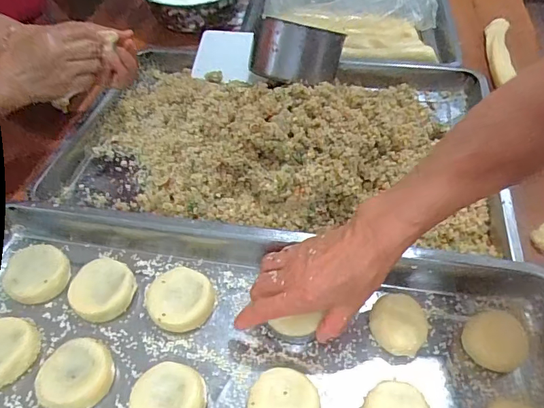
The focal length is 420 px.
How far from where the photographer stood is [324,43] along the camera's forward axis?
0.611 meters

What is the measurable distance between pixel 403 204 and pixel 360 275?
6.4 cm

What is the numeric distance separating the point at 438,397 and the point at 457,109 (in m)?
0.467

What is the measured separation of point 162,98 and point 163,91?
1.9 cm

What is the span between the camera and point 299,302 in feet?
1.131

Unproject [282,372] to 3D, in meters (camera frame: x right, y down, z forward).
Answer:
(0.009, 0.143, 0.361)

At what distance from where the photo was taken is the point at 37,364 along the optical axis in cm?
38.9

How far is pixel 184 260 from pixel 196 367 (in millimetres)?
113

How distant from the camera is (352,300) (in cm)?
34.0

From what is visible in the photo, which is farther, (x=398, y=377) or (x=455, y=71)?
(x=455, y=71)

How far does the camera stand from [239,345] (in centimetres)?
39.7

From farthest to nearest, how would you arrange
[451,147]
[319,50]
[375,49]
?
[375,49]
[319,50]
[451,147]

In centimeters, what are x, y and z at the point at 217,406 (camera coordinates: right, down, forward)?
(-4.6, 17.3, 36.3)

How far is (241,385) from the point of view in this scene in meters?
0.373

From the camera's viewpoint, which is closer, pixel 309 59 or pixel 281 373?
pixel 281 373

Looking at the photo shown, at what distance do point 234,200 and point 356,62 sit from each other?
1.167 ft

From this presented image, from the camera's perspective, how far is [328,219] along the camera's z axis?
533mm

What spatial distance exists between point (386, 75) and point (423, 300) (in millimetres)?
417

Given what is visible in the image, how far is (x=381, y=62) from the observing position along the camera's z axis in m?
0.716

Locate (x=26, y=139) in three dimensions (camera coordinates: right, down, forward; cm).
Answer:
(-36.8, -9.6, 63.7)

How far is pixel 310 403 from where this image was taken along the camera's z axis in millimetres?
348

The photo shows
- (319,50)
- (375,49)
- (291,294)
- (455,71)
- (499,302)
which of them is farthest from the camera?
(375,49)

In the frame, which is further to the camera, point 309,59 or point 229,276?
point 309,59
